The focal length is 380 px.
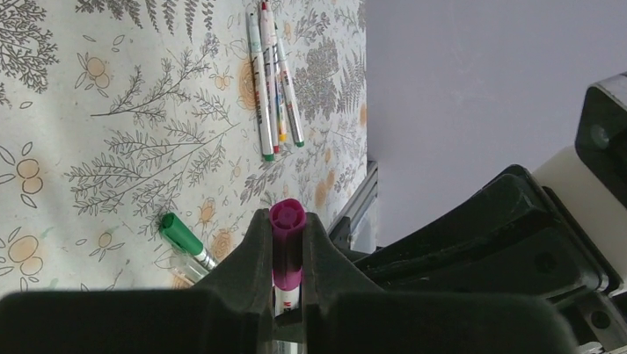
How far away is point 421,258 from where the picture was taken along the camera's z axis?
168 millimetres

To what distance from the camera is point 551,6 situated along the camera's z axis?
567mm

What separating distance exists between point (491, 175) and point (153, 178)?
2.083 feet

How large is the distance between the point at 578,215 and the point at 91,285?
23.8 cm

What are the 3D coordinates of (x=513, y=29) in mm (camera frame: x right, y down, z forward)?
(313, -232, 597)

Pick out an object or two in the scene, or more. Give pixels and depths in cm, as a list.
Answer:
- green cap (181, 234): 24.8 cm
- magenta cap (287, 249): 12.2 cm

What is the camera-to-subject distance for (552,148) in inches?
25.46

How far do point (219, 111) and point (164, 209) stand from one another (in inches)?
3.47

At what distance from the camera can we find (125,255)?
219 millimetres

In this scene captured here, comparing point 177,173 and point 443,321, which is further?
point 177,173

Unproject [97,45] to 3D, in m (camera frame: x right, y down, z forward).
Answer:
(-0.112, -0.068, 0.187)

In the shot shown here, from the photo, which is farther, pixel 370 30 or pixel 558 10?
pixel 370 30

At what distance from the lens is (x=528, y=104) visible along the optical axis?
2.079ft

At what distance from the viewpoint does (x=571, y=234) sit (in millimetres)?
148

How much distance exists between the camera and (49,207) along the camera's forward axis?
174 millimetres

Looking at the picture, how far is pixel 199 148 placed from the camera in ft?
0.89

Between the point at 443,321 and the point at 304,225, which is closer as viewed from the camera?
the point at 443,321

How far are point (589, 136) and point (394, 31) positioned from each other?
0.56m
